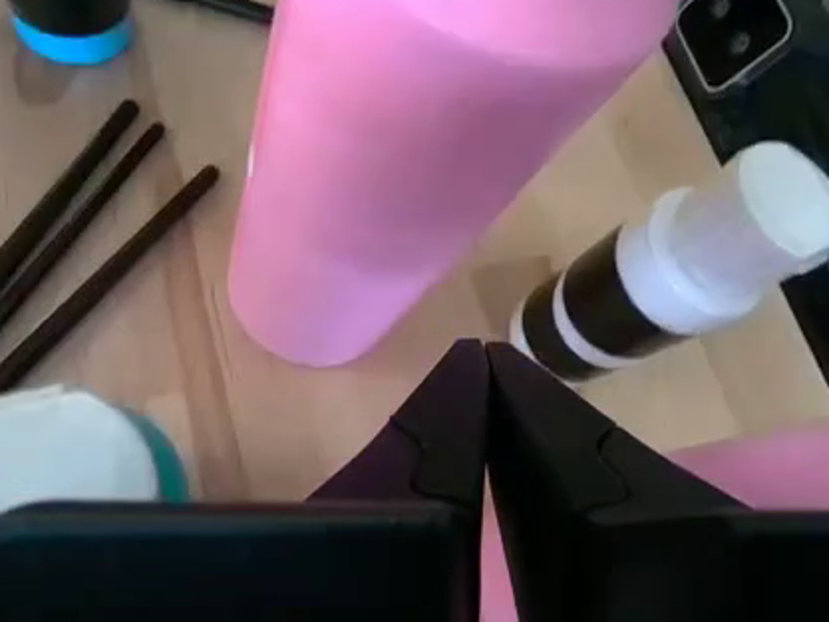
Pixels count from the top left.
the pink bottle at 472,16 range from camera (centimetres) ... 7.3
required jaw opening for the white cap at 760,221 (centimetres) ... 3.4
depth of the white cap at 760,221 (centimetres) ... 12.6
